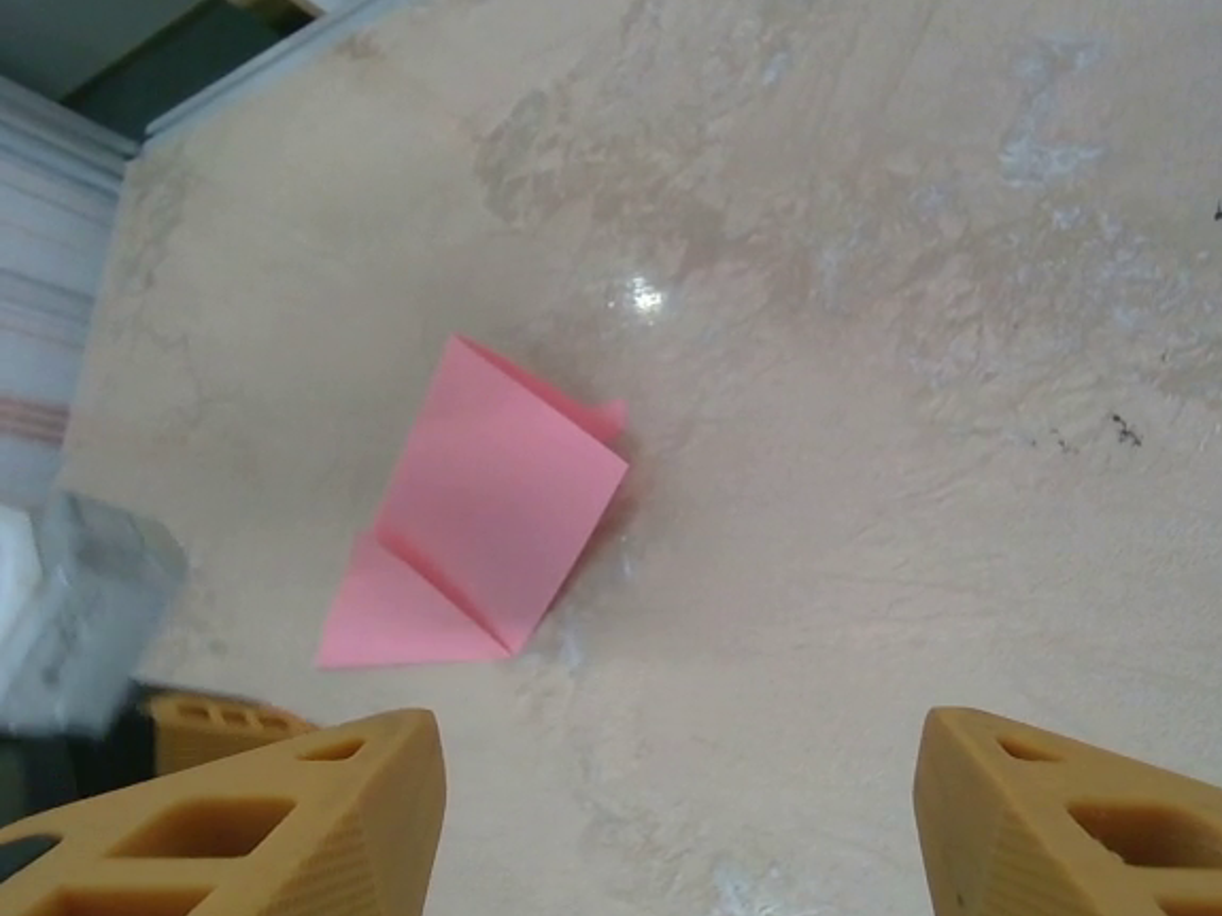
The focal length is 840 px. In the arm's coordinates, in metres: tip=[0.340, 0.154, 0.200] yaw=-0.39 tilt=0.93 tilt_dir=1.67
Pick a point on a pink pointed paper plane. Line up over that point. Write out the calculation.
Pink pointed paper plane: at (479, 589)
Where the gripper would land: (1024, 730)
Gap right in the image: about -0.221 m
Gap up in the image: about 0.056 m
Image right, in the arm's axes = (cos(yaw), sin(yaw)) = (cos(-0.39), sin(-0.39)) = (0.925, -0.380)
Image up, in the arm's axes = (-sin(yaw), cos(yaw)) = (0.380, 0.925)
Move = gap right * image right + gap up * image up = -0.221 * (0.925, -0.380) + 0.056 * (0.380, 0.925) = (-0.183, 0.136) m
New position = tip + move = (0.340, 0.154) + (-0.183, 0.136) = (0.157, 0.290) m
Distance to move = sqrt((-0.183)^2 + 0.136^2) = 0.228 m
Lined up before the move (within 0.02 m)? 0.228 >= 0.02, so no
